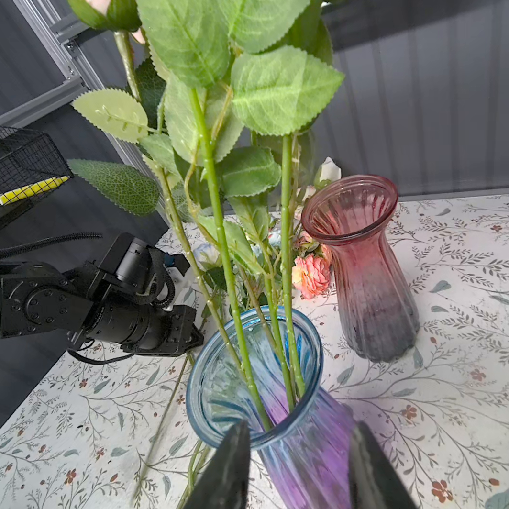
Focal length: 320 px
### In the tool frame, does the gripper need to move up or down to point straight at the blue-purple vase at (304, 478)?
down

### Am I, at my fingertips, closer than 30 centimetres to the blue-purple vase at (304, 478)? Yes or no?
yes

